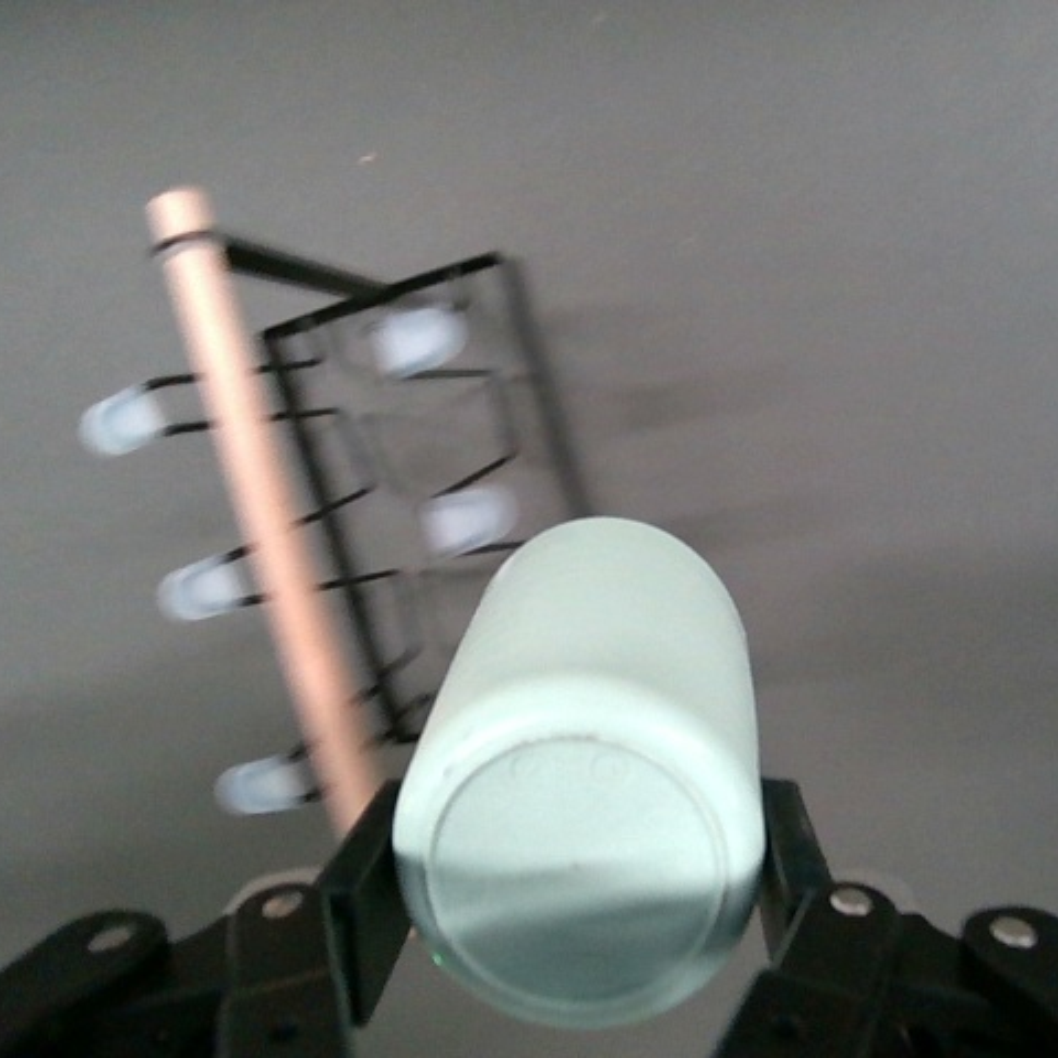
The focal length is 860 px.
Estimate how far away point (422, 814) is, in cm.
12.3
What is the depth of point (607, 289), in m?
0.418
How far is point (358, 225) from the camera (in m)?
0.419
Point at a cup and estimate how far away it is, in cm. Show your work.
Position in the image: (578, 770)
Opposite edges: (434, 709), (764, 846)
Size in the image = √((764 − 434)² + (846 − 709)²) = 357 px
True size ≈ 5.4 cm
Depth = focal length × true size ÷ size in the image = 860 × 5.4 ÷ 357 = 13.0 cm
